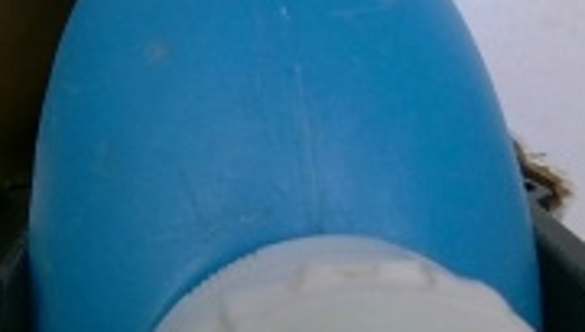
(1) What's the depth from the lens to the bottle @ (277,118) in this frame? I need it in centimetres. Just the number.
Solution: 8.2
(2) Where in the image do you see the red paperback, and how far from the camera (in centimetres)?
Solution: not found
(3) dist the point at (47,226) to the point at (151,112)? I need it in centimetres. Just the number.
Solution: 2.0
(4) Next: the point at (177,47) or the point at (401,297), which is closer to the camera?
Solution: point at (401,297)
